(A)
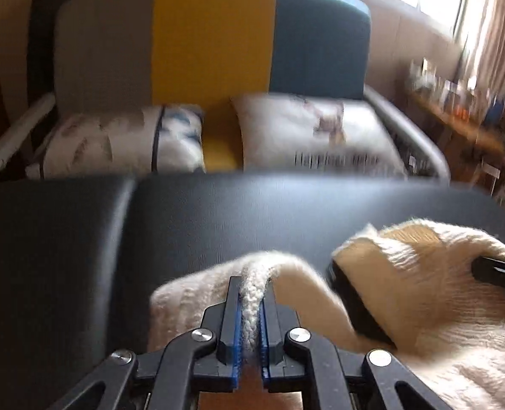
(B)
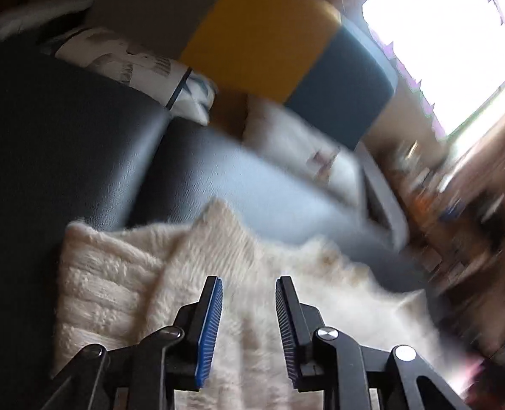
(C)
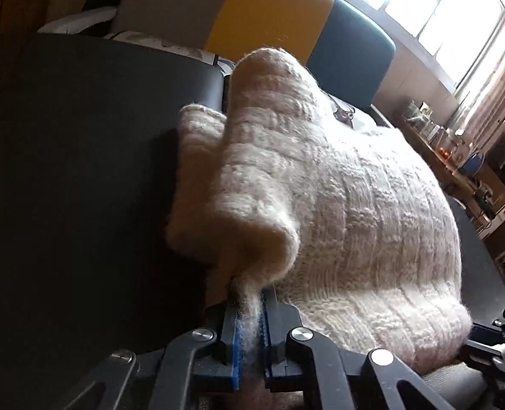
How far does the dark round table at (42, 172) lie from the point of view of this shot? 138 mm
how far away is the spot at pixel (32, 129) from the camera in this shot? 156 mm
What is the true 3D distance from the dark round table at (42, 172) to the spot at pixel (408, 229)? 249 mm
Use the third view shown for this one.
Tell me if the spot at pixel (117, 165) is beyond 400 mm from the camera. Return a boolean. false
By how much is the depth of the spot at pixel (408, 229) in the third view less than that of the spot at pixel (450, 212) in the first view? 260 mm
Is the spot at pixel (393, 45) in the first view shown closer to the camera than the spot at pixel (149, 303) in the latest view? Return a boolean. false
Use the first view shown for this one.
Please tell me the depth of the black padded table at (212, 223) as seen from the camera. 322 mm
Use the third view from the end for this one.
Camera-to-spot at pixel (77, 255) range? 259 mm
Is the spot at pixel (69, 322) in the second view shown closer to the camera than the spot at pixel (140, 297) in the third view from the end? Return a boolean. true
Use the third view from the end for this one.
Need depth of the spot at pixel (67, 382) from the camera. 155 mm
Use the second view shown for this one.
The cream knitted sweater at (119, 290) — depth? 146 mm
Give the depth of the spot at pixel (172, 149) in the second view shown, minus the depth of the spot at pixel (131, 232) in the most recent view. 144 mm
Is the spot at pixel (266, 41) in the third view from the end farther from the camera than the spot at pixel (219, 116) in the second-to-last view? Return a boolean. false
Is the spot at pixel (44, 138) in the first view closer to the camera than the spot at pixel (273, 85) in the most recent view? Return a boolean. false
